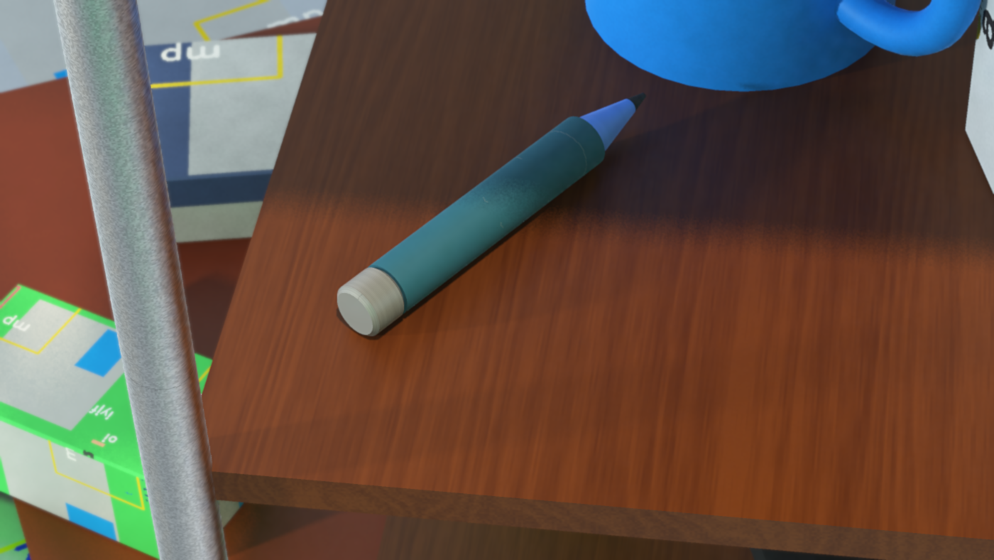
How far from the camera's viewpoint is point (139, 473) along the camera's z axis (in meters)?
0.748

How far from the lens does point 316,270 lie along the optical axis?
55.6 cm

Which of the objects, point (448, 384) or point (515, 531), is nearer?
point (448, 384)

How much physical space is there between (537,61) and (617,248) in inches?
2.65

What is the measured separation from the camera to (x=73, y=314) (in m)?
0.798

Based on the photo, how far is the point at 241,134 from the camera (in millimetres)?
869

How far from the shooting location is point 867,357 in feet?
1.743

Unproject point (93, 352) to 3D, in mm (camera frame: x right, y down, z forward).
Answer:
(-123, 22, 785)

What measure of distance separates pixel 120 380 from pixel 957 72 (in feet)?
0.965

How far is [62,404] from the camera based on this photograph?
2.525ft

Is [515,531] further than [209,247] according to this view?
No

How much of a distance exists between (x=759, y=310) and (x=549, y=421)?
0.178ft

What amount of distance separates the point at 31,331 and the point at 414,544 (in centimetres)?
13.8

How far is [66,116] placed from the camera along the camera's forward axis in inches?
36.44

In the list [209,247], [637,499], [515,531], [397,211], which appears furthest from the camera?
[209,247]

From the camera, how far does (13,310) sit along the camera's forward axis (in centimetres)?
80.0

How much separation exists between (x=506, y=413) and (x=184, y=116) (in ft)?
1.246

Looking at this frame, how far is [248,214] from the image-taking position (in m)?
0.867

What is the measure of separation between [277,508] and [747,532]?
0.306m

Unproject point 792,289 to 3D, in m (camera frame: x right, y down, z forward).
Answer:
(0.063, 0.002, 0.547)

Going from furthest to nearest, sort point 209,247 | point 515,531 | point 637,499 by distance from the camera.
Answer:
1. point 209,247
2. point 515,531
3. point 637,499

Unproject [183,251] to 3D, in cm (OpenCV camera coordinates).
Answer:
(-10.6, -0.9, 87.1)

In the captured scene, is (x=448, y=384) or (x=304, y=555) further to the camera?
(x=304, y=555)
